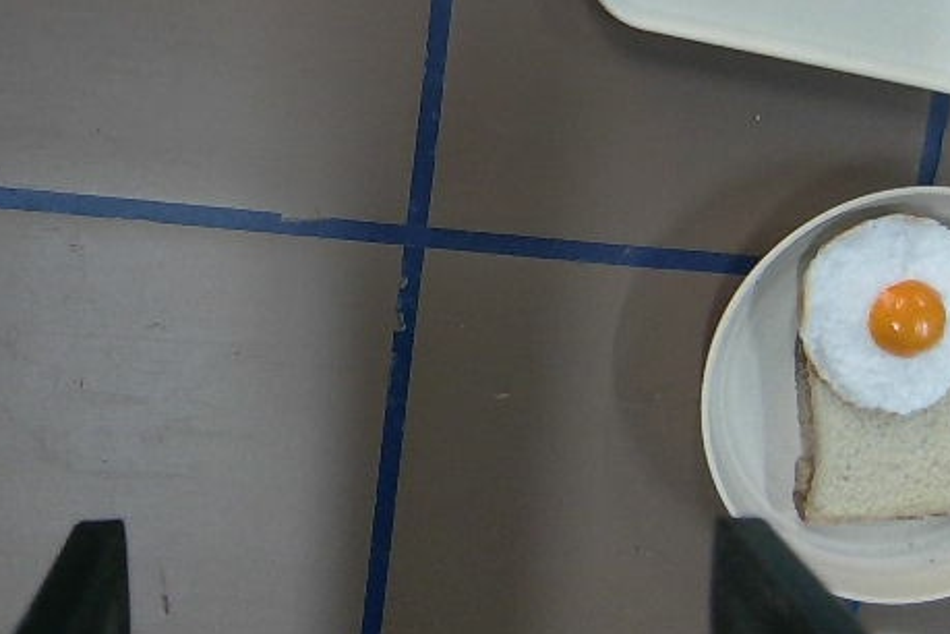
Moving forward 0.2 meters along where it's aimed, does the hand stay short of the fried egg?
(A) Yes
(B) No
A
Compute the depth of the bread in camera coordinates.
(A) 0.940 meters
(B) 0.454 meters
B
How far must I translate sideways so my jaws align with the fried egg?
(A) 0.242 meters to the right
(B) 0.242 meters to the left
A
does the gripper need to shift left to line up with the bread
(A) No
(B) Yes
A
